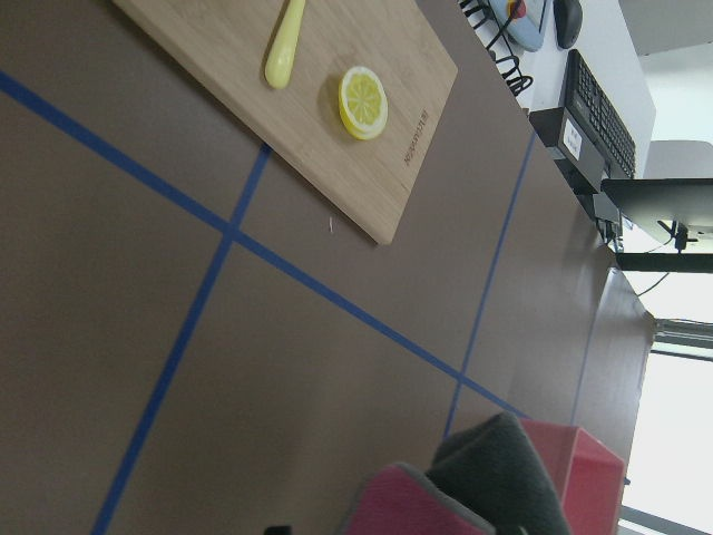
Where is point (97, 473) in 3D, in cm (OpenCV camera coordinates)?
(-18.6, 14.5, 37.0)

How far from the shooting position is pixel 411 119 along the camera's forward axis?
1.797 ft

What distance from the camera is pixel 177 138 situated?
436 millimetres

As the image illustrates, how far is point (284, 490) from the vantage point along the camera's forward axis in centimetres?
43.2

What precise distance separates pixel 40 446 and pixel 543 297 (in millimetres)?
623

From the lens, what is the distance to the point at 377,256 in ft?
1.700

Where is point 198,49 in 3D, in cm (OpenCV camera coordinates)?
(-12.6, -17.6, 41.3)

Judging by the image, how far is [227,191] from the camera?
45.0 centimetres

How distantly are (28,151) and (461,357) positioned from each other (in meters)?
0.457

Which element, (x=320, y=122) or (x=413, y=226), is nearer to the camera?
(x=320, y=122)

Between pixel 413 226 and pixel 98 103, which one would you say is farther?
pixel 413 226

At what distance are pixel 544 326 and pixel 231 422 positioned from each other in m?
0.497

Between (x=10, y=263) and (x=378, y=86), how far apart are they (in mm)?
351

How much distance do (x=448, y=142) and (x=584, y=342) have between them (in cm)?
48.1

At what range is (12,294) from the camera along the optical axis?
36.6cm

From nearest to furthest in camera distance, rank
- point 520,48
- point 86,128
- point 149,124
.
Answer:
point 86,128 < point 149,124 < point 520,48

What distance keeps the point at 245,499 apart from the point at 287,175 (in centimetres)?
28.2

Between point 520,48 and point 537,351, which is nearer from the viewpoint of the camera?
point 537,351

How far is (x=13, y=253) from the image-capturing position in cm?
37.0

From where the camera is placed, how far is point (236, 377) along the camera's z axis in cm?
42.7

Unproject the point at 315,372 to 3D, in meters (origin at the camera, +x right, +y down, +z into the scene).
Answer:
(-0.037, 0.092, 0.465)

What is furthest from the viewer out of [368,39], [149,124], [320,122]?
[368,39]

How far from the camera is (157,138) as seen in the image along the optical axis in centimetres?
42.8
